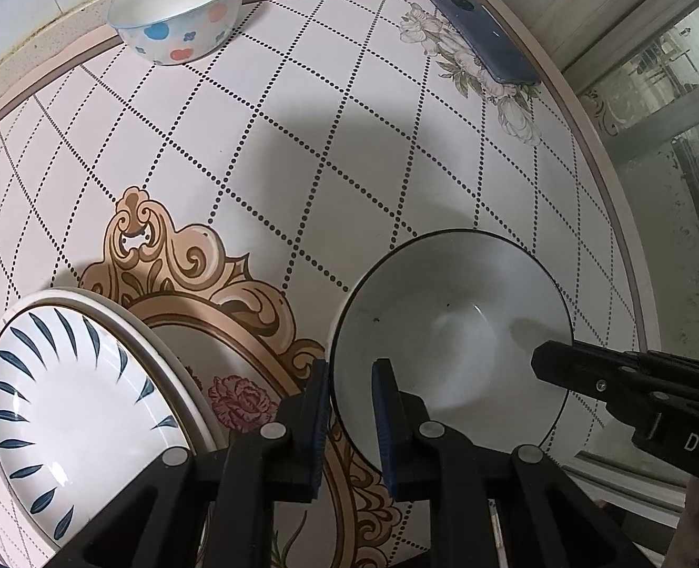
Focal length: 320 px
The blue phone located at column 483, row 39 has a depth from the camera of 10.4 in.
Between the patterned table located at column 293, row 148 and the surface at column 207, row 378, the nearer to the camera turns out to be the surface at column 207, row 378.
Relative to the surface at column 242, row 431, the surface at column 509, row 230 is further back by 2.1 in.
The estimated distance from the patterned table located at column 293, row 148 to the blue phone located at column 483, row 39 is 10.5 in.
